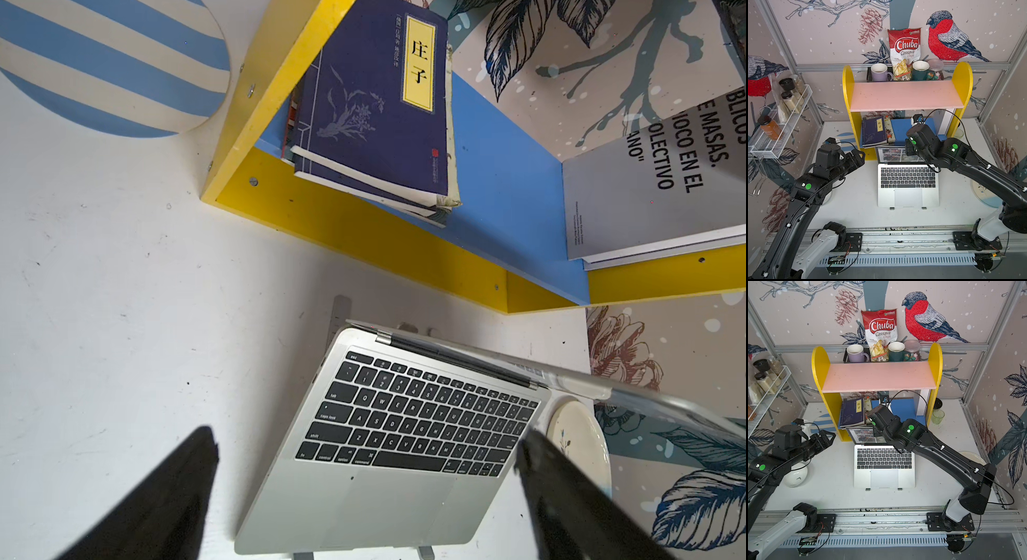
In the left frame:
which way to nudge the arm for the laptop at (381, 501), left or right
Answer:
Right
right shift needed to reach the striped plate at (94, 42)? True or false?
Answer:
False
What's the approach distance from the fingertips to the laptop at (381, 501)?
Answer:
0.14 m
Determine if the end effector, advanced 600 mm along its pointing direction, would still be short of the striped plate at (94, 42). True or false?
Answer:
False
